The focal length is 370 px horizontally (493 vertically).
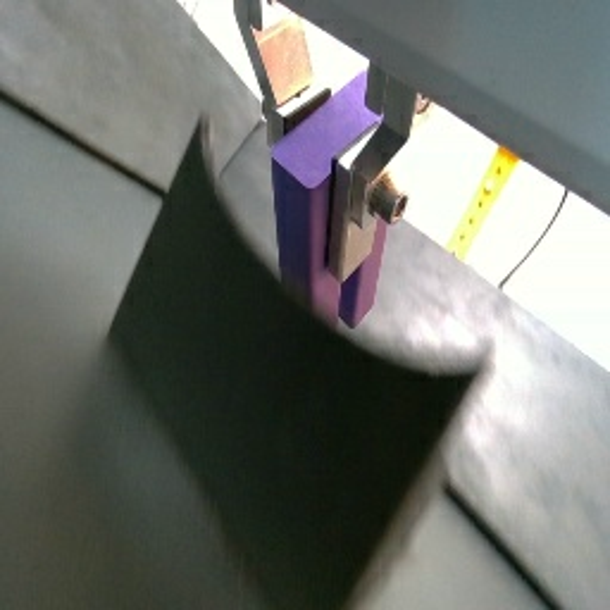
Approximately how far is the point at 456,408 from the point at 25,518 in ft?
0.310

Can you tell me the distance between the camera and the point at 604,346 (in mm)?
546

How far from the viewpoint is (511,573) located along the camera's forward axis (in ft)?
0.820

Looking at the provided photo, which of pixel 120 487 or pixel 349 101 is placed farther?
pixel 349 101

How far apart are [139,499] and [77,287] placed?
0.092 meters

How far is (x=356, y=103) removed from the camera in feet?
0.431

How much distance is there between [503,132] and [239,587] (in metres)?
0.100

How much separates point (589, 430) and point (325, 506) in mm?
326

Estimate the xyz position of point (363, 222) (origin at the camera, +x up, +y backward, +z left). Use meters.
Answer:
(0.020, -0.117, -0.021)

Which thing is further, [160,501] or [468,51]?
[160,501]

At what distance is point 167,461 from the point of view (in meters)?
0.116

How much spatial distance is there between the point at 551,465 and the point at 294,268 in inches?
10.87

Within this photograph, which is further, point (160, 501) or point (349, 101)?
point (349, 101)

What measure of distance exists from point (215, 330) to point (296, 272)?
0.119ft

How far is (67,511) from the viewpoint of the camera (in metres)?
0.083

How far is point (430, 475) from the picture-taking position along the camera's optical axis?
0.287ft

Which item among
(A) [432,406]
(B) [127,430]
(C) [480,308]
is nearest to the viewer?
(A) [432,406]

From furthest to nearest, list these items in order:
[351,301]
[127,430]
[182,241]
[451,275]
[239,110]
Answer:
[239,110]
[451,275]
[351,301]
[182,241]
[127,430]

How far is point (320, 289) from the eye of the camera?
5.79 inches

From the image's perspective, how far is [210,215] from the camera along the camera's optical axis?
132 millimetres

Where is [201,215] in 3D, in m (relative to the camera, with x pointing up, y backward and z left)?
(0.025, -0.135, 0.035)

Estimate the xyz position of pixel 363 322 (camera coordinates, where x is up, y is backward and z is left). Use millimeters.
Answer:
(-11, -371, -65)

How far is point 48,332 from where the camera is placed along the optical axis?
0.410 feet
